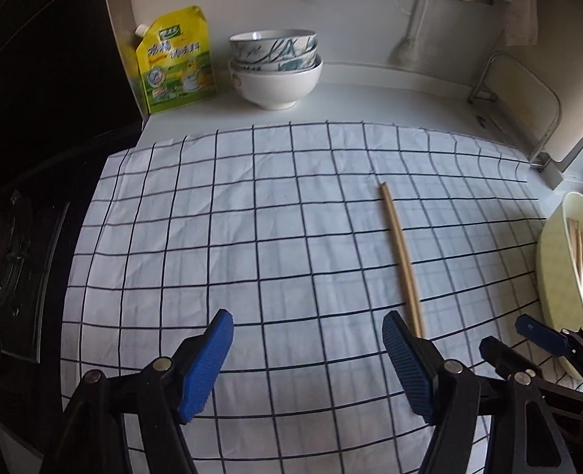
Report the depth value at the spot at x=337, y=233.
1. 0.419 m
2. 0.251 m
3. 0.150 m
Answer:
2
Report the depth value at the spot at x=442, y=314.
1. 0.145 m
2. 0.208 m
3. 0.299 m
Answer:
2
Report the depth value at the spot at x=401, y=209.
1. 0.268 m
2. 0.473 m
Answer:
1
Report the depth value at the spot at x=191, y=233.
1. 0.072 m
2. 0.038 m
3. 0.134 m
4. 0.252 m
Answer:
4
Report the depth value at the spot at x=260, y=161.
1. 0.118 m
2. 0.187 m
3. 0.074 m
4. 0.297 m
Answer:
4
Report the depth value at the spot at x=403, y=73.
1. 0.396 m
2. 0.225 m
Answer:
1
